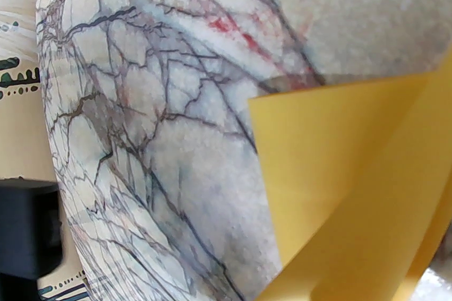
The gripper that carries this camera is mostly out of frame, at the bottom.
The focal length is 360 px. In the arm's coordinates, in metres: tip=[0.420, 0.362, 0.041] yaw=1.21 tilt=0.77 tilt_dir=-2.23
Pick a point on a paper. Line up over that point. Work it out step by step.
Paper: pixel (344, 257)
Where the gripper would land: (290, 285)
Error right in the image ~ 0.012 m
Error up in the image ~ 0.012 m
Image right, in the arm's axes = (cos(yaw), sin(yaw)) = (cos(1.21), sin(1.21)) = (0.353, 0.936)
Image up, in the arm's axes = (-sin(yaw), cos(yaw)) = (-0.936, 0.353)
Move = error right * image right + error up * image up = 0.012 * (0.353, 0.936) + 0.012 * (-0.936, 0.353) = (-0.007, 0.015) m
New position = tip + move = (0.420, 0.362) + (-0.007, 0.015) = (0.413, 0.377) m
Distance to move = sqrt((-0.007)**2 + 0.015**2) = 0.017 m
Lined up to begin with (within 0.02 m)? 0.017 < 0.02, so yes
